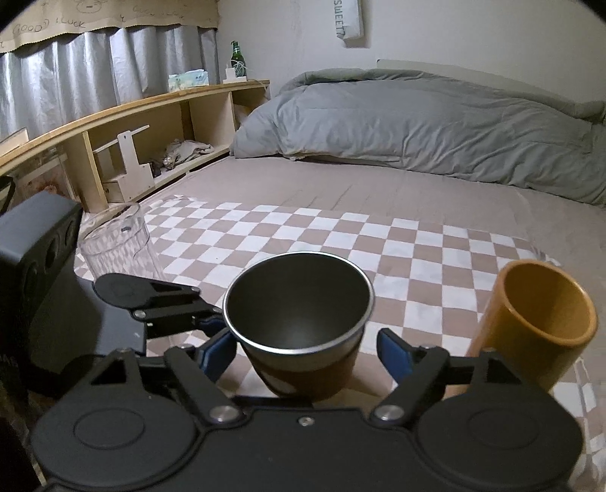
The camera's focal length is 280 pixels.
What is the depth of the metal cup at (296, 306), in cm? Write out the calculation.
Actual size ≈ 8.8 cm
Endpoints: (269, 389), (315, 252)
Size in the image = sqrt((315 - 269)^2 + (389 - 252)^2) = 145 px
Distance from the camera = focal length * actual size / size in the image = 280 * 8.8 / 145 = 17.0 cm
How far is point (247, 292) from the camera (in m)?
0.159
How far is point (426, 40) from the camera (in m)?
0.891
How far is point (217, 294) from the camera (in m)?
0.316
